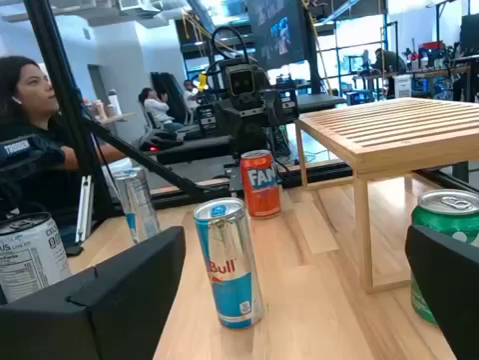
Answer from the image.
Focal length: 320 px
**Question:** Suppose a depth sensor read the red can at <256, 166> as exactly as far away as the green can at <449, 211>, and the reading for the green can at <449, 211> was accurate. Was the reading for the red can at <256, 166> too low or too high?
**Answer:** Too low.

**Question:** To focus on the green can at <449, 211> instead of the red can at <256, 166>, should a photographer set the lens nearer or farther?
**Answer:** Nearer.

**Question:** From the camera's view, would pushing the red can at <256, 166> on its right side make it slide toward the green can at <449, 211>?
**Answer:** No.

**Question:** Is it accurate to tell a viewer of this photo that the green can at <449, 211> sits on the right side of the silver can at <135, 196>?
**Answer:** Yes.

